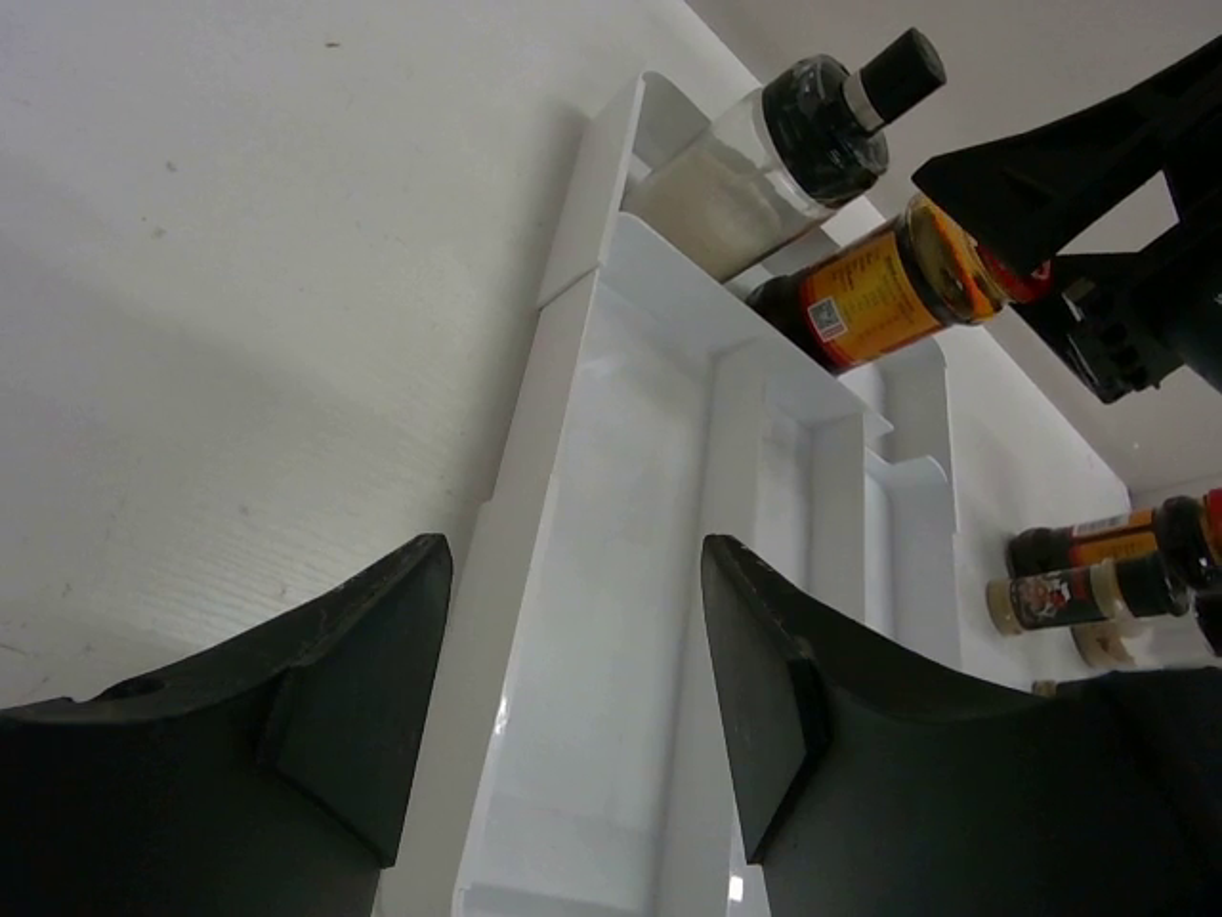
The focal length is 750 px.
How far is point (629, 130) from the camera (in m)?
0.313
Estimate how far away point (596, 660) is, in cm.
27.3
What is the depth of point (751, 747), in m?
0.104
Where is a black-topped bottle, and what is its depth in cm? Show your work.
Position in the image: (795, 151)
Edge pixels: (754, 93), (835, 209)
Apparent size = √((835 - 754)² + (209 - 93)²) = 141 px
True size ≈ 5.7 cm
Depth = focal length · true size / apparent size = 750 · 5.7 / 141 = 30.3 cm
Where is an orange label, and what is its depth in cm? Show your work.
Position in the image: (863, 306)
Edge pixels: (811, 330), (909, 281)
Apparent size = √((909 - 811)² + (330 - 281)²) = 110 px
True size ≈ 4.9 cm
Depth = focal length · true size / apparent size = 750 · 4.9 / 110 = 33.4 cm
